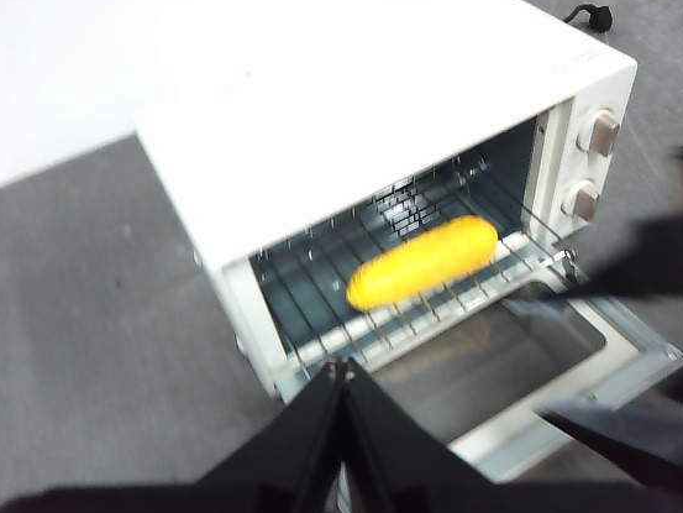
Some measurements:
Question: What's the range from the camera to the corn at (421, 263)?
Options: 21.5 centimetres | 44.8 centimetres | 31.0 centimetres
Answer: 44.8 centimetres

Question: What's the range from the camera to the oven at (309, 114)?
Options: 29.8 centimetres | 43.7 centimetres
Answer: 43.7 centimetres

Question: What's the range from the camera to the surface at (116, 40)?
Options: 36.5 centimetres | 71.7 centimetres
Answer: 71.7 centimetres

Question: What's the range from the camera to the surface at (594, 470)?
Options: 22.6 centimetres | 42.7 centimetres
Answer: 42.7 centimetres

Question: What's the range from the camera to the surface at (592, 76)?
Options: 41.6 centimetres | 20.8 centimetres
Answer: 41.6 centimetres

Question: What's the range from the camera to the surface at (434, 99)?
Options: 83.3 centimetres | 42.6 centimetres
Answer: 42.6 centimetres

